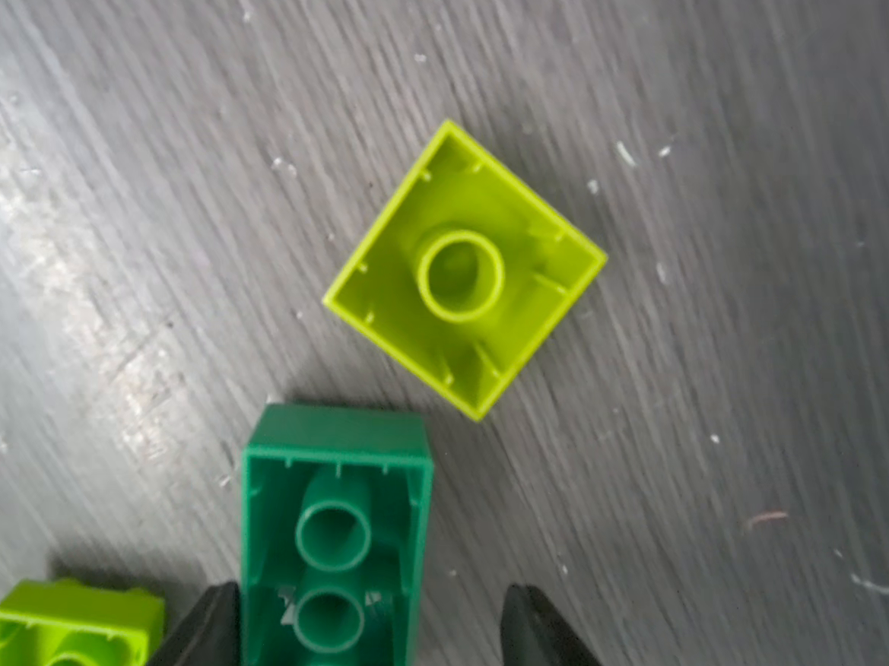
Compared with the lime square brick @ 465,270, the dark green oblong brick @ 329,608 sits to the left in the photo.
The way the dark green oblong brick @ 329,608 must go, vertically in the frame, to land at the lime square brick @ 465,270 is up.
